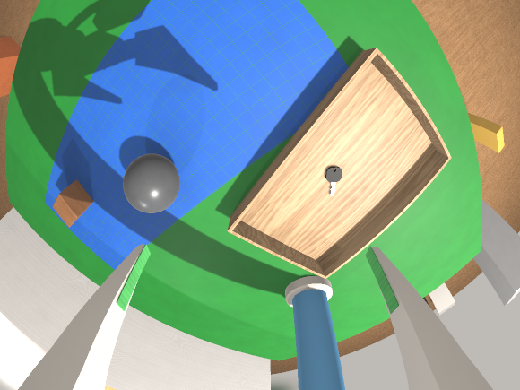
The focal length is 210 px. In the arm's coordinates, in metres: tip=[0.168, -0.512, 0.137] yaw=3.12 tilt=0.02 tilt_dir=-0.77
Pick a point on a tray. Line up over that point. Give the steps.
Tray: at (369, 160)
Spot straight below the gripper: (260, 146)
Error right in the picture ≈ 0.133 m
Error up in the picture ≈ -0.008 m
Picture right, in the arm's axes = (cos(yaw), sin(yaw)) = (cos(3.12), sin(3.12)) = (-1.000, 0.022)
Picture up, in the arm's axes = (-sin(yaw), cos(yaw)) = (-0.022, -1.000)
Move = error right × picture right + error up × picture up = 0.133 × (-1.000, 0.022) + (-0.008) × (-0.022, -1.000) = (-0.133, 0.011) m
Target = tip + move = (0.168, -0.512) + (-0.133, 0.011) = (0.035, -0.501) m
Length of the move = √((-0.133)² + 0.011²) = 0.133 m
Already lined up (within 0.02 m)? 0.133 ≥ 0.02, so no
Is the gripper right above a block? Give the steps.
Block: at (72, 203)
Spot straight below the gripper: (260, 146)
Error right in the picture ≈ -0.283 m
Error up in the picture ≈ -0.058 m
Picture right, in the arm's axes = (cos(yaw), sin(yaw)) = (cos(3.12), sin(3.12)) = (-1.000, 0.022)
Picture up, in the arm's axes = (-sin(yaw), cos(yaw)) = (-0.022, -1.000)
Move = error right × picture right + error up × picture up = -0.283 × (-1.000, 0.022) + (-0.058) × (-0.022, -1.000) = (0.284, 0.052) m
Target = tip + move = (0.168, -0.512) + (0.284, 0.052) = (0.452, -0.460) m
Length of the move = √(0.284² + 0.052²) = 0.289 m
Lined up (within 0.02 m)? 0.289 ≥ 0.02, so no
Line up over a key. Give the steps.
Key: at (333, 177)
Spot straight below the gripper: (260, 146)
Error right in the picture ≈ 0.087 m
Error up in the picture ≈ -0.032 m
Picture right, in the arm's axes = (cos(yaw), sin(yaw)) = (cos(3.12), sin(3.12)) = (-1.000, 0.022)
Picture up, in the arm's axes = (-sin(yaw), cos(yaw)) = (-0.022, -1.000)
Move = error right × picture right + error up × picture up = 0.087 × (-1.000, 0.022) + (-0.032) × (-0.022, -1.000) = (-0.086, 0.034) m
Target = tip + move = (0.168, -0.512) + (-0.086, 0.034) = (0.082, -0.478) m
Length of the move = √((-0.086)² + 0.034²) = 0.092 m
Already lined up (within 0.02 m)? 0.092 ≥ 0.02, so no
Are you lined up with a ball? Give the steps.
Ball: at (151, 183)
Spot straight below the gripper: (260, 146)
Error right in the picture ≈ -0.105 m
Error up in the picture ≈ -0.016 m
Picture right, in the arm's axes = (cos(yaw), sin(yaw)) = (cos(3.12), sin(3.12)) = (-1.000, 0.022)
Picture up, in the arm's axes = (-sin(yaw), cos(yaw)) = (-0.022, -1.000)
Move = error right × picture right + error up × picture up = -0.105 × (-1.000, 0.022) + (-0.016) × (-0.022, -1.000) = (0.105, 0.014) m
Target = tip + move = (0.168, -0.512) + (0.105, 0.014) = (0.273, -0.498) m
Length of the move = √(0.105² + 0.014²) = 0.106 m
Lined up (within 0.02 m)? 0.106 ≥ 0.02, so no
